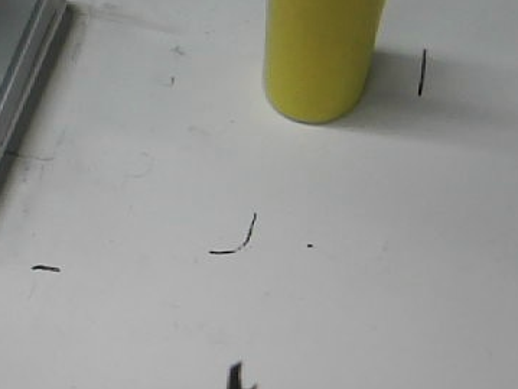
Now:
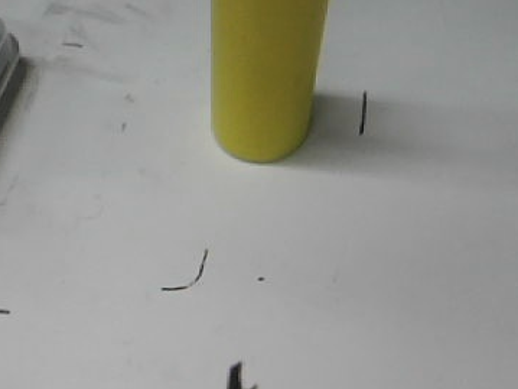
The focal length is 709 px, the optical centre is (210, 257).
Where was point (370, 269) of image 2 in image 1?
[422, 239]
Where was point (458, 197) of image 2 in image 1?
[517, 165]
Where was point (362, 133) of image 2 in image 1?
[421, 94]
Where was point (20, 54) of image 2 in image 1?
[68, 1]
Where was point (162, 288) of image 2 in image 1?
[210, 251]
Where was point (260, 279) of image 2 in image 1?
[309, 246]
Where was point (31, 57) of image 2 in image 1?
[78, 4]
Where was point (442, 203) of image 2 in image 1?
[500, 170]
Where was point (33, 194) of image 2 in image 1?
[81, 150]
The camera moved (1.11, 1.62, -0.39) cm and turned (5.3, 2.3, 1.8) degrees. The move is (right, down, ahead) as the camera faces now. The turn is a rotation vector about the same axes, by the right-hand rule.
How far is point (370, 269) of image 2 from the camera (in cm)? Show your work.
Match in image 1: (422, 239)
Lens distortion: small
Without the rotation = (422, 239) rotated by (-5.3, -2.3, -1.8) degrees = (392, 298)
Shift in y = 298 − 269 = 29 px
Pixels from centre = 298 − 257 = 41 px
Depth = (focal length × move down − pixels from centre × move ahead) ÷ shift = (709 × 1.62 − 41 × (-0.39)) ÷ 29 = (1148.58 − (-15.99)) ÷ 29 = 1164.57 ÷ 29 = 40.2 cm
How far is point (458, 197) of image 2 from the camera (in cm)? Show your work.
Match in image 1: (517, 165)
Lens distortion: small
Without the rotation = (517, 165) rotated by (-5.3, -2.3, -1.8) degrees = (479, 223)
Shift in y = 223 − 197 = 26 px
Pixels from centre = 223 − 257 = -34 px
Depth = (focal length × move down − pixels from centre × move ahead) ÷ shift = (709 × 1.62 − (-34) × (-0.39)) ÷ 26 = (1148.58 − 13.26) ÷ 26 = 1135.32 ÷ 26 = 43.7 cm
